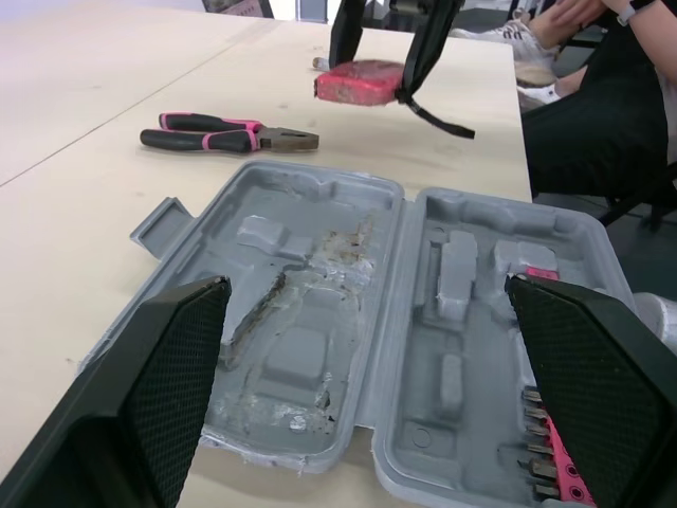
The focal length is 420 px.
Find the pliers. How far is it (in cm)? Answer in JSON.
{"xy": [186, 131], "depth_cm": 39.8}
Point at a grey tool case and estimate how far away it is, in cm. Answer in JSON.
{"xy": [370, 316], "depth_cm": 20.7}
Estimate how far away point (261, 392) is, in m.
0.185
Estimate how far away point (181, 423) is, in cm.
7.2
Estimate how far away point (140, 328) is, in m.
0.069
